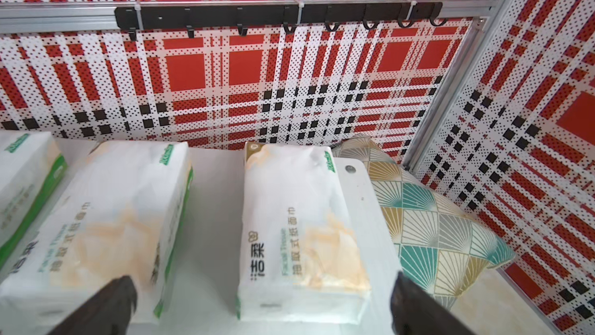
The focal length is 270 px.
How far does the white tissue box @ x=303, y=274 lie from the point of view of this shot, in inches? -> The estimated depth of the white tissue box @ x=303, y=274 from the camera is 7.0 in.
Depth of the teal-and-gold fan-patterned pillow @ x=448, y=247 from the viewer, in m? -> From where the picture was taken, the teal-and-gold fan-patterned pillow @ x=448, y=247 is about 0.483 m away.
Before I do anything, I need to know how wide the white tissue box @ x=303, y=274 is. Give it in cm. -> Side to side, the width of the white tissue box @ x=303, y=274 is about 8.2 cm.
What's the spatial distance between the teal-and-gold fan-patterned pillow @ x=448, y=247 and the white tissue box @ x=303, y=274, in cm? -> The actual distance between the teal-and-gold fan-patterned pillow @ x=448, y=247 and the white tissue box @ x=303, y=274 is close to 44.7 cm.
